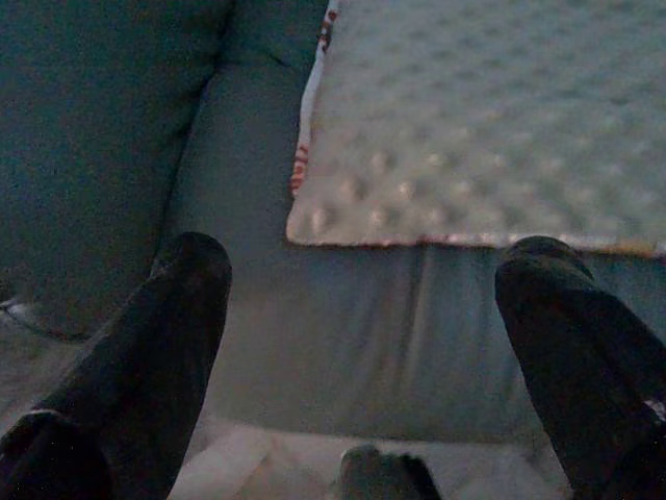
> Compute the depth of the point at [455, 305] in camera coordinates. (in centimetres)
22.8
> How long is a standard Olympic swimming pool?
A standard Olympic swimming pool is 50 metres long.
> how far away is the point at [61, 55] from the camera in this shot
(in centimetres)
18.6
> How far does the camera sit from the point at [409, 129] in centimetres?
19.8
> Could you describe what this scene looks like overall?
The view looks down at a dark, greenish upholstered seat with a pale, bumpy-textured blanket or cloth lying on it. Two dark gripper fingers reach in from the lower corners, and a light-coloured floor shows at the bottom. The picture is dim and a bit grainy.
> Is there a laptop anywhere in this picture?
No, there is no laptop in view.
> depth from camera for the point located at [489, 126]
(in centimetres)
19.5
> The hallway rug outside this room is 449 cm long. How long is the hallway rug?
449 cm
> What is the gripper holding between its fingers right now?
Nothing; the fingers are apart.
